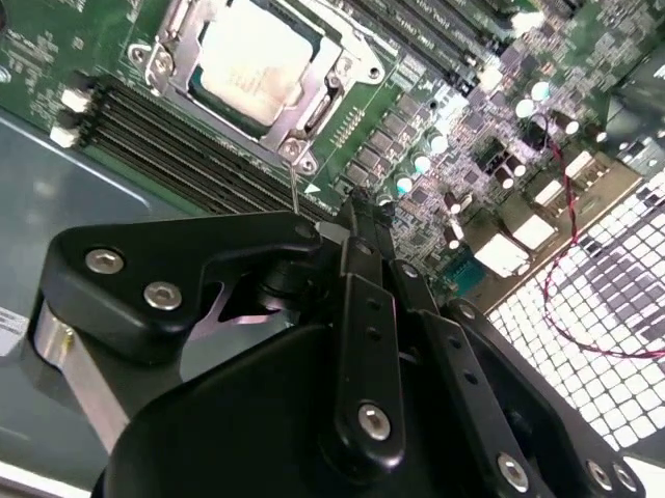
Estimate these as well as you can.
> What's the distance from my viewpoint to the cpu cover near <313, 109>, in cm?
19.3 cm.
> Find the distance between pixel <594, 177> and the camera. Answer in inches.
7.7 in.
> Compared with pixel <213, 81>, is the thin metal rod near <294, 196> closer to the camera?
No.
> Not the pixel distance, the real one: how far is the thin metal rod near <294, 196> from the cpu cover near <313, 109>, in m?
0.047 m.
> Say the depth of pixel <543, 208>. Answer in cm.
20.3 cm.
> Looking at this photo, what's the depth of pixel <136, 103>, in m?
0.197 m.
